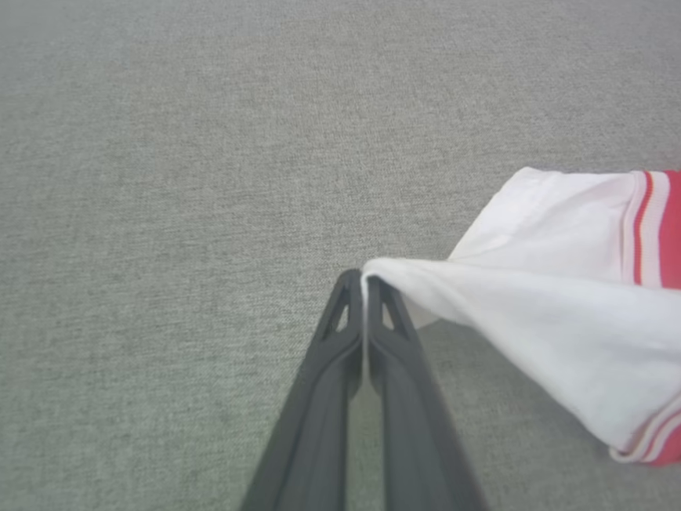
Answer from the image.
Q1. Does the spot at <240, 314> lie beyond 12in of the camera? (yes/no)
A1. no

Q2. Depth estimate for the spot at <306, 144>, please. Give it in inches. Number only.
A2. 8

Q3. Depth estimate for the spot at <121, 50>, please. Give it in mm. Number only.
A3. 252

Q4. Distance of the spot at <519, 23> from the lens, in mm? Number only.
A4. 251

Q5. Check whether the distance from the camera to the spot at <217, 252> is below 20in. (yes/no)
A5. yes

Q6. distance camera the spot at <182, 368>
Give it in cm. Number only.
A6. 14

